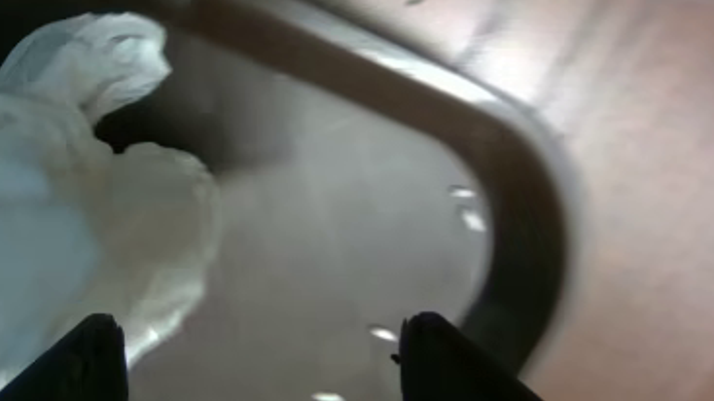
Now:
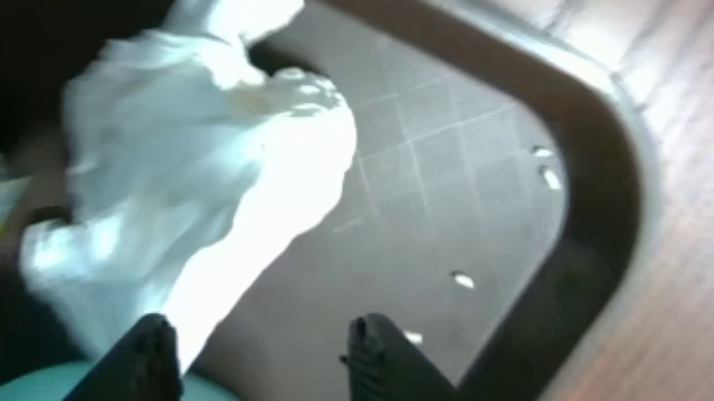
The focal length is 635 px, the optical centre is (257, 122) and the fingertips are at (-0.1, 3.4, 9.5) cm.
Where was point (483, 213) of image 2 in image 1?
[399, 262]
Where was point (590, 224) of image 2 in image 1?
[515, 264]
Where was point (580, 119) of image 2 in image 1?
[499, 157]
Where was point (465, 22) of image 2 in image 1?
[368, 59]
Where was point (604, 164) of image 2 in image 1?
[524, 200]
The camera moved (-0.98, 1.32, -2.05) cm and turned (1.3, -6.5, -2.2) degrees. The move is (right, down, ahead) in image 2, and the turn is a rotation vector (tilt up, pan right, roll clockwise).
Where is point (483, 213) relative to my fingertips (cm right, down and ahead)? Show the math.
In image 1: (399, 262)
Lens distortion: small
With the camera's turn undone = (399, 262) rotated by (-1.3, 6.5, 2.2) degrees = (472, 289)
Parallax in y = 289 - 213 = 76 px
Pixels from centre = 289 - 122 = 167 px
Depth = (focal length · move down - pixels from centre · move ahead) / parallax = (635 · 1.32 - 167 · (-2.05)) / 76 = (838.2 - (-342.35)) / 76 = 1180.55 / 76 = 15.5 cm
Right of the camera = (x - centre x) · depth / focal length = (483 - 257) · 15.5 / 635 = 5.5 cm
Down from the camera = (y - centre y) · depth / focal length = (213 - 122) · 15.5 / 635 = 2.2 cm
From the fingertips = (right, down, depth) - fingertips = (5.5, 2.2, 15.5) - (-0.1, 3.4, 9.5) = (5.6, -1.2, 6.0) cm
Between the fingers? no
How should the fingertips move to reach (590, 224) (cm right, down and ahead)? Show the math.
In image 1: (515, 264)
Lens distortion: small
With the camera's turn undone = (515, 264) rotated by (-1.3, 6.5, 2.2) degrees = (599, 299)
Parallax in y = 299 - 224 = 75 px
Pixels from centre = 299 - 122 = 177 px
Depth = (focal length · move down - pixels from centre · move ahead) / parallax = (635 · 1.32 - 177 · (-2.05)) / 75 = (838.2 - (-362.85)) / 75 = 1201.05 / 75 = 16.0 cm
Right of the camera = (x - centre x) · depth / focal length = (590 - 257) · 16.0 / 635 = 8.4 cm
Down from the camera = (y - centre y) · depth / focal length = (224 - 122) · 16.0 / 635 = 2.6 cm
From the fingertips = (right, down, depth) - fingertips = (8.4, 2.6, 16.0) - (-0.1, 3.4, 9.5) = (8.5, -0.8, 6.5) cm
Between the fingers? no
